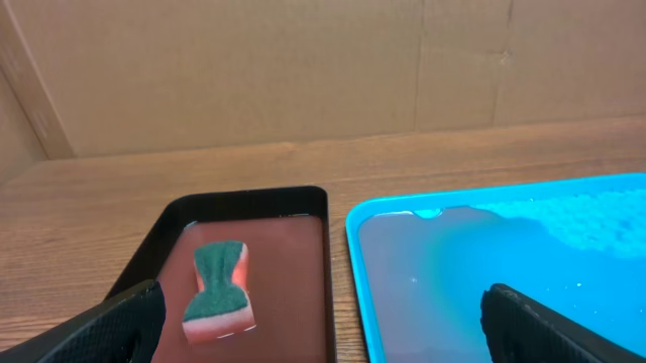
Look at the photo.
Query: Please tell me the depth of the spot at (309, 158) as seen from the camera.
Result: It's roughly 21.6 inches from the lens.
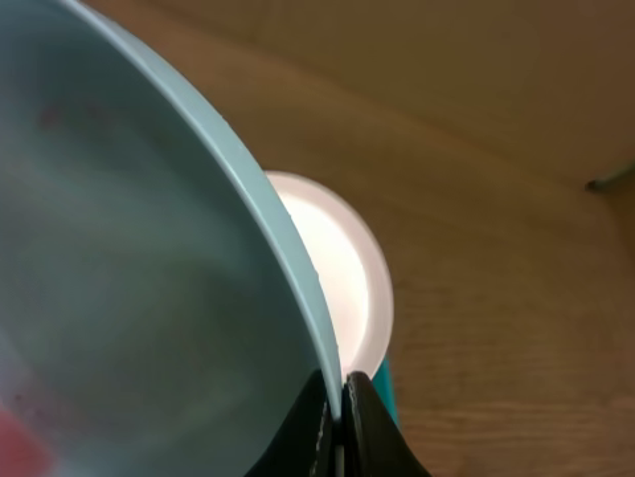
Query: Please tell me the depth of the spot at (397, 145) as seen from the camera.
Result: It's roughly 20.7 inches from the lens.
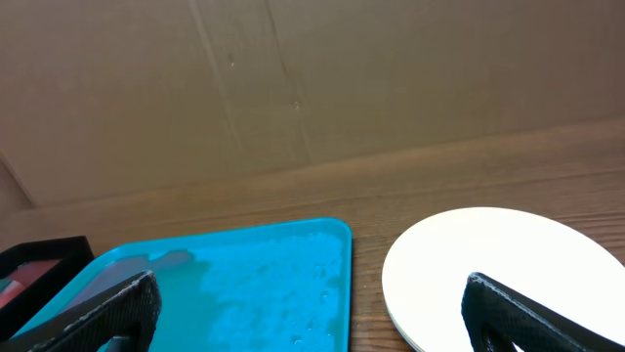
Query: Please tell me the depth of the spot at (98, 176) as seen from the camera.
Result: It's roughly 31.2 inches from the lens.
